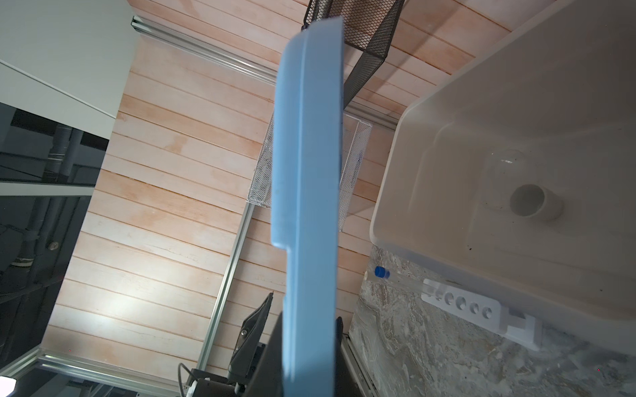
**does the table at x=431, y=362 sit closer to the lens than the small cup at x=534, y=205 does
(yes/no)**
No

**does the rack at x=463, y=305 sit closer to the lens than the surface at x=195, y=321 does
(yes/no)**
Yes

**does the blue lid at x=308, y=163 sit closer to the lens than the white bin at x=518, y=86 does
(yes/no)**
Yes

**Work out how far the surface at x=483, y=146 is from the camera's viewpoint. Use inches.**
Approximately 16.3in

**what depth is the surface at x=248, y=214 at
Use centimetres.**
Approximately 73.5cm

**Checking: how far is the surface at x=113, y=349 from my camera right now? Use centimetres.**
Approximately 68.7cm

